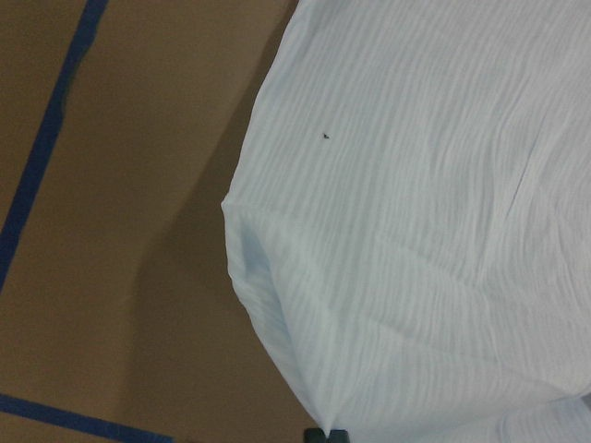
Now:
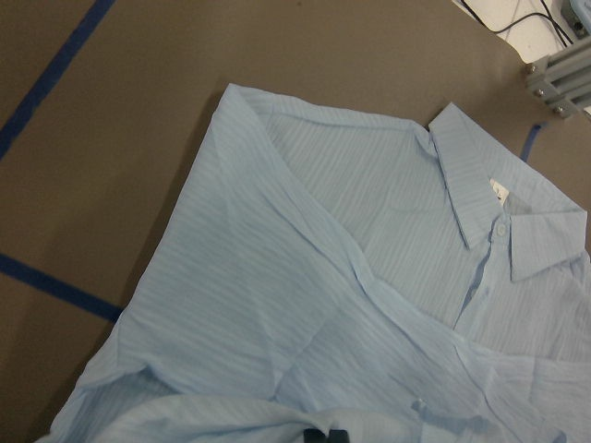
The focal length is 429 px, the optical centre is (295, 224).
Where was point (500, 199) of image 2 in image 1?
out of view
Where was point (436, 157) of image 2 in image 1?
out of view
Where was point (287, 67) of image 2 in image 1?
out of view
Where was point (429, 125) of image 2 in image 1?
out of view
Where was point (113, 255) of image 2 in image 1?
out of view
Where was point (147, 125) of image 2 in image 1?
out of view
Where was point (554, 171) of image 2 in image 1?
out of view
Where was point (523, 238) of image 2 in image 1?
out of view
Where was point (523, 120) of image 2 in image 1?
out of view
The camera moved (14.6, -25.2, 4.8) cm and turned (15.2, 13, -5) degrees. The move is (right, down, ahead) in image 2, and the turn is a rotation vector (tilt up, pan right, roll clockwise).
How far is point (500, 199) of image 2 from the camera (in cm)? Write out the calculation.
Same point in image 1: out of view, so can't triangulate
Depth by eye: about 41.2 cm
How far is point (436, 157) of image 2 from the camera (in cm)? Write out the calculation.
Same point in image 1: out of view, so can't triangulate
Depth by eye: about 38.4 cm
